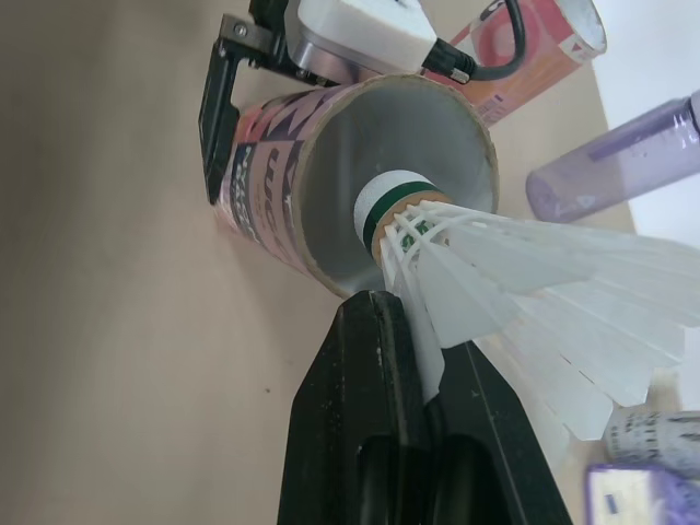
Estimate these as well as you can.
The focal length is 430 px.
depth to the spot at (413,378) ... 6.4 centimetres
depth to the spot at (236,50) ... 18.7 centimetres
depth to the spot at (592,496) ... 34.1 centimetres
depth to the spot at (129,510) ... 17.1 centimetres
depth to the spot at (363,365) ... 6.5 centimetres
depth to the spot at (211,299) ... 21.8 centimetres
